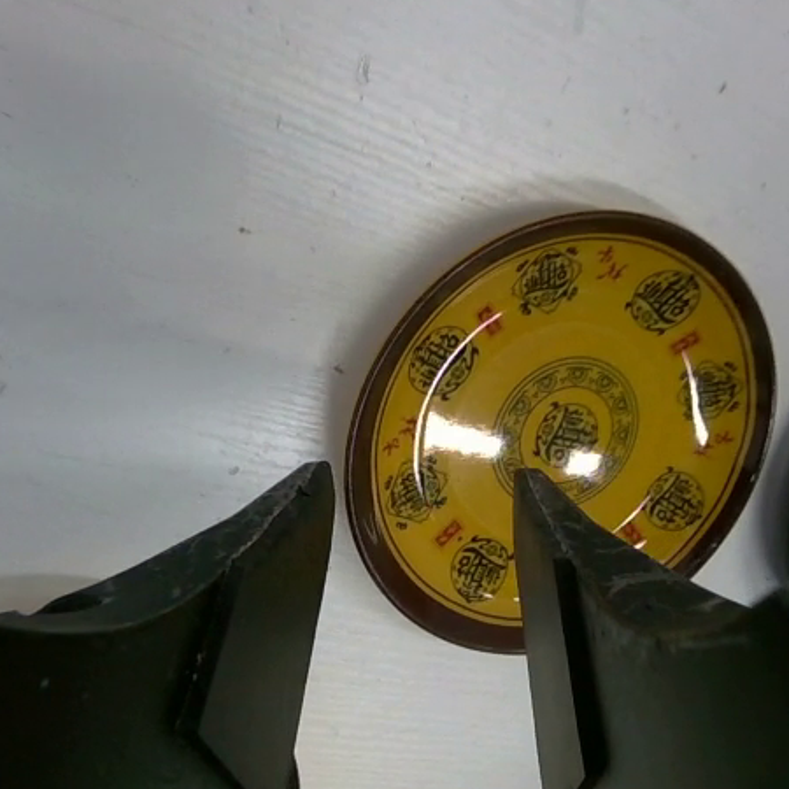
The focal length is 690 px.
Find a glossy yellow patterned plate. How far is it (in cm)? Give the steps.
Pixel: (591, 349)
Endpoints: (350, 516), (765, 328)
Size in the image = √((765 - 350)² + (516 - 328)²) = 456 px
True size ≈ 14.9 cm
Distance = focal length · true size / size in the image = 690 · 14.9 / 456 = 22.5 cm
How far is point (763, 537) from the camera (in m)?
0.284
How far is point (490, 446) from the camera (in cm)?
22.5
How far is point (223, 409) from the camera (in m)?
0.198
